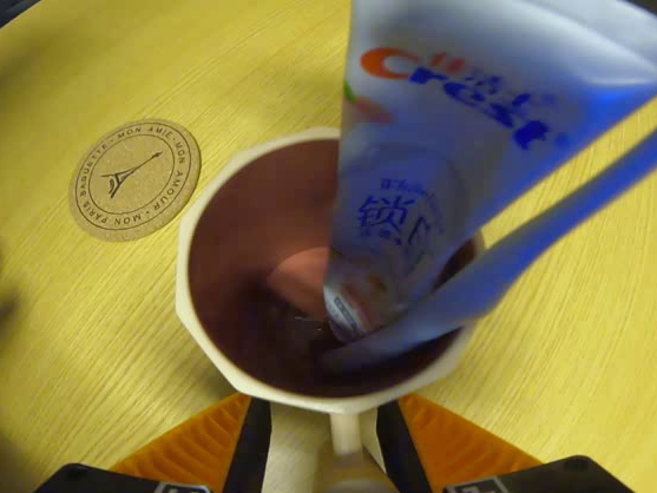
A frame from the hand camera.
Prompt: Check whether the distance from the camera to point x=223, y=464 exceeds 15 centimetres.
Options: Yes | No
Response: No

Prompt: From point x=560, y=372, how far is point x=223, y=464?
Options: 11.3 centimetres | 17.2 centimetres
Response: 17.2 centimetres

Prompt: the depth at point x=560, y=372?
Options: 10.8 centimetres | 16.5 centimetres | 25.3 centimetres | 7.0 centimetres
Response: 16.5 centimetres

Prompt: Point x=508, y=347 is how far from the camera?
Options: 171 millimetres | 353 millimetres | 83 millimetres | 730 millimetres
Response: 171 millimetres

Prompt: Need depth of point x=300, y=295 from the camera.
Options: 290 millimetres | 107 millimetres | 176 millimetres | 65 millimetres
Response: 176 millimetres

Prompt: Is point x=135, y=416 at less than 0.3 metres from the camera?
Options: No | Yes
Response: Yes

